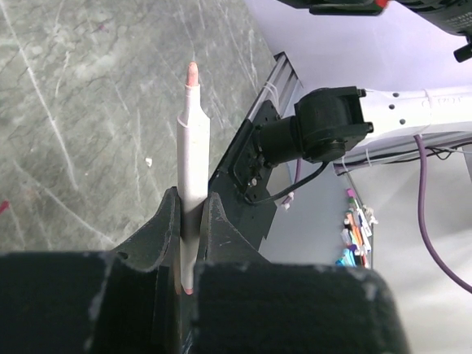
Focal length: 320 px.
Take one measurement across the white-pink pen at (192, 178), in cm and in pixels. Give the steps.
Physical span ≈ 1.2 cm
Opposite edges: (177, 178), (207, 178)
Span in the image = 207 − 177 = 30 px
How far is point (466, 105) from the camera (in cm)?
37.9
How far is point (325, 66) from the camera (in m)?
0.675
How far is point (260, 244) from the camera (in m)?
0.423
